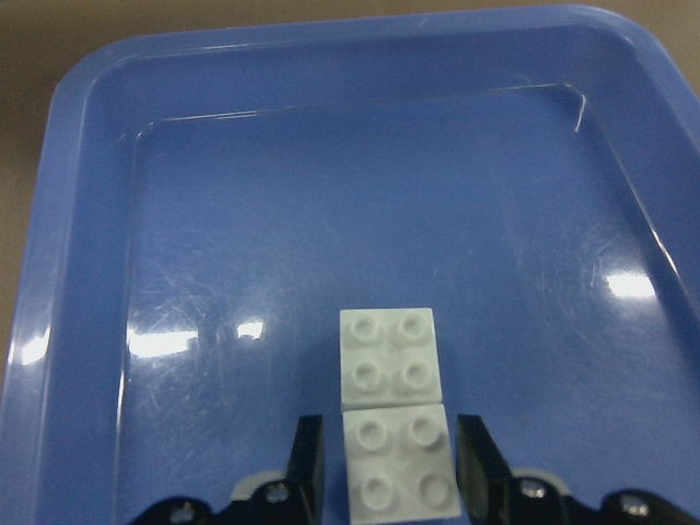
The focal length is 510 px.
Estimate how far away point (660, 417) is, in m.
0.18
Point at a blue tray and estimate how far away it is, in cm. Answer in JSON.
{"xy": [489, 168], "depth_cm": 23.0}
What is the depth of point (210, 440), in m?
0.17
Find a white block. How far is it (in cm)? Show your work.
Location: (397, 447)
Edge pixels: (347, 468), (451, 460)
Size in pixels = sqrt((451 - 347)**2 + (468 - 460)**2) = 104 px
Actual size ~ 3.2 cm
Distance = focal length * actual size / size in pixels = 510 * 3.2 / 104 = 15.7 cm
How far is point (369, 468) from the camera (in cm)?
15.2
